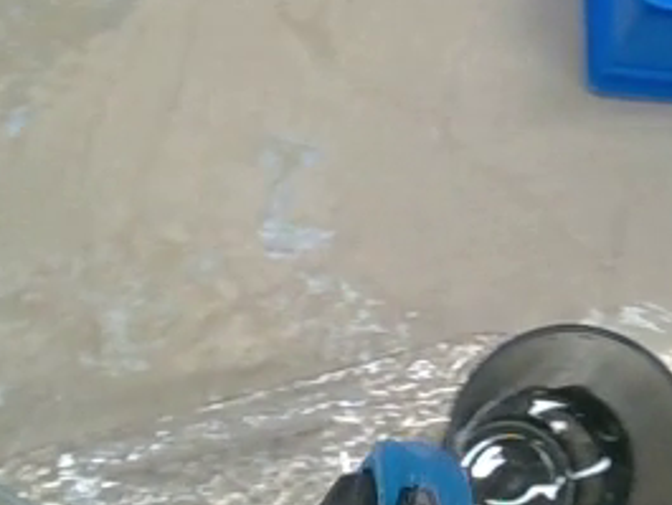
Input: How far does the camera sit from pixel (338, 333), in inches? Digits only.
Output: 16.4
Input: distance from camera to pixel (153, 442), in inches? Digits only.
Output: 15.7
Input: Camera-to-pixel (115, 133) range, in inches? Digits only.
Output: 17.3
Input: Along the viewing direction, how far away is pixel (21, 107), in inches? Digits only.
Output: 17.4
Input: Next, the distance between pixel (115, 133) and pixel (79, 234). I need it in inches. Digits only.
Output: 1.9
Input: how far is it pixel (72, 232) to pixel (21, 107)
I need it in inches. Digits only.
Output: 2.4
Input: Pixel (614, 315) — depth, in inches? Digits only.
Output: 16.7
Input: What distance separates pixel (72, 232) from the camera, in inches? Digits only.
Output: 16.7
